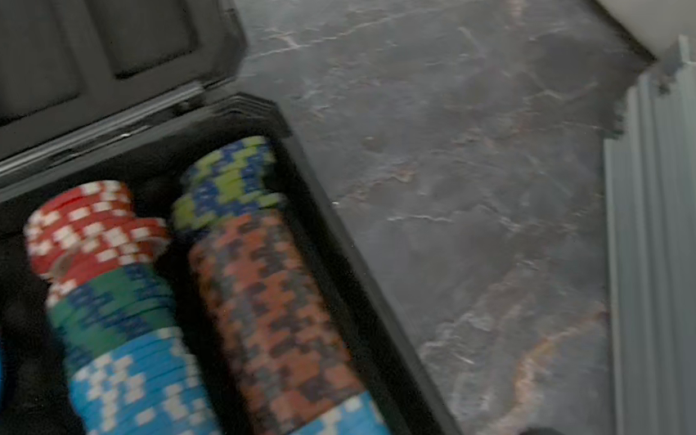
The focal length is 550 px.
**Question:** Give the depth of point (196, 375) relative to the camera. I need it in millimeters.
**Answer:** 183 millimeters

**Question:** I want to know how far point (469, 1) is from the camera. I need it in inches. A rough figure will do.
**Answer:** 13 inches

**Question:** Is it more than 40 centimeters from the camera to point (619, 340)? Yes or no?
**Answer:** No

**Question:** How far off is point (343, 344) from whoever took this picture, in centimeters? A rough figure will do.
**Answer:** 20 centimeters

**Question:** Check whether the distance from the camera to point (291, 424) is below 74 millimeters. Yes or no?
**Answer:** No

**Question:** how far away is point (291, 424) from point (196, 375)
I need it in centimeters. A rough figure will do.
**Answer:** 4 centimeters

